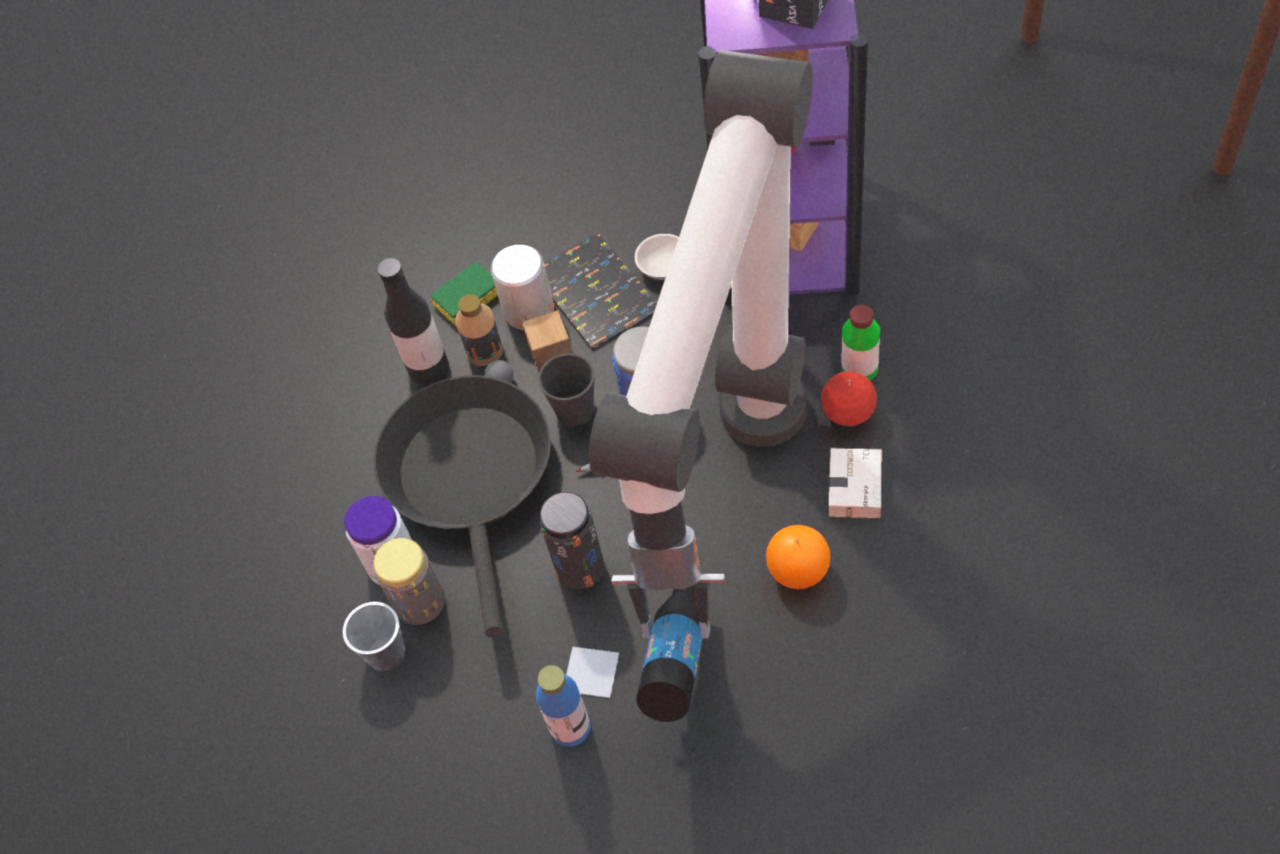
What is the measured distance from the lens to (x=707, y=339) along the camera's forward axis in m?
1.578

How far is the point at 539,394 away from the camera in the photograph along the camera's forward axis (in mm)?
2073

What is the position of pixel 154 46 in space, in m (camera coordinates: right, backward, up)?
(-0.833, -2.546, 0.653)

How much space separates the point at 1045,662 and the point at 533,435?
0.729 meters

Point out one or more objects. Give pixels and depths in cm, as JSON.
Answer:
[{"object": "jar", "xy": [409, 581], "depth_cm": 180.5}, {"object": "bottle", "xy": [861, 342], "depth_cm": 195.3}]

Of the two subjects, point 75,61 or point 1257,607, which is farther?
point 75,61

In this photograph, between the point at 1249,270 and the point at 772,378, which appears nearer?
the point at 772,378

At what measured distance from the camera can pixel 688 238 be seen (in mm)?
1572

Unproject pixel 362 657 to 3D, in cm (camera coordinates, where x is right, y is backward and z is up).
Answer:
(-34.1, -182.6, -28.4)

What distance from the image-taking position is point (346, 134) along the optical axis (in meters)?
2.385

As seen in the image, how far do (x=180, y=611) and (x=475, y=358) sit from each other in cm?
52.4

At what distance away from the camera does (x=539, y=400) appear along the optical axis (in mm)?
2068

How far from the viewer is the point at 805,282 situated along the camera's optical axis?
212.0 centimetres

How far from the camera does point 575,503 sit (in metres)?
1.798

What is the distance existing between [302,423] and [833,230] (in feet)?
2.662

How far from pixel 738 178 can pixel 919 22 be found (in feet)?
3.198

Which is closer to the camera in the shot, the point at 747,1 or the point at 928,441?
the point at 747,1

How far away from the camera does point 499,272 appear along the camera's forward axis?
2056 millimetres
